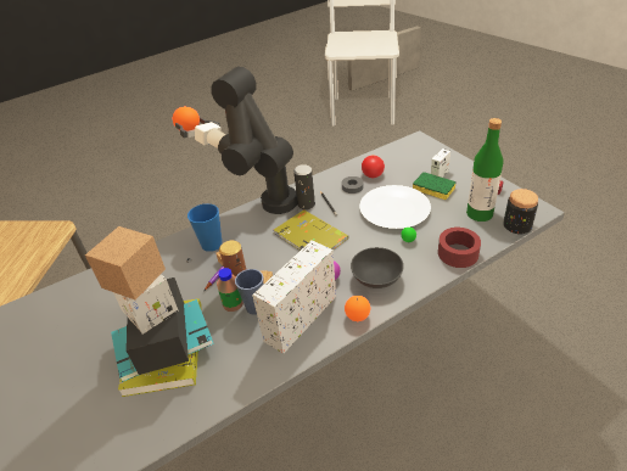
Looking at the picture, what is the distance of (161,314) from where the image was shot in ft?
3.398

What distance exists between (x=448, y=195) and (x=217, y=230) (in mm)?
695

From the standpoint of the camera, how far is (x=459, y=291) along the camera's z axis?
6.613 feet

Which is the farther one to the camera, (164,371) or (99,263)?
(164,371)

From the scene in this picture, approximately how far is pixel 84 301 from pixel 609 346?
1.737 m

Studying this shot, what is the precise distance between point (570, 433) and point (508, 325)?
1.430 ft

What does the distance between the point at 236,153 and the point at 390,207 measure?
1.573 ft

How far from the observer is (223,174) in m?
2.816

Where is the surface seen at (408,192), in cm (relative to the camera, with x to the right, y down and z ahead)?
(29.3, -13.2, 150.4)

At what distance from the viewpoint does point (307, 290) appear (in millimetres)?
1094

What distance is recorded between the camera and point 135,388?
1.059 meters

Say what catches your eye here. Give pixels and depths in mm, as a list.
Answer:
- plate (395, 206): 1472 mm
- bowl (376, 267): 1285 mm
- cup (206, 229): 1327 mm

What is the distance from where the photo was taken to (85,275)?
53.51 inches

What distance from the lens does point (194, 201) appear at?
2.641 meters

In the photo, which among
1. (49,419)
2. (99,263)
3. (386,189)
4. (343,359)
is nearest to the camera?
(99,263)

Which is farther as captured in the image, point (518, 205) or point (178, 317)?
point (518, 205)

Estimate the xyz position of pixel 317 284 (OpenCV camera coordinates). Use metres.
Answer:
(0.009, 0.110, 1.121)

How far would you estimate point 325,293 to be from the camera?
1173 millimetres
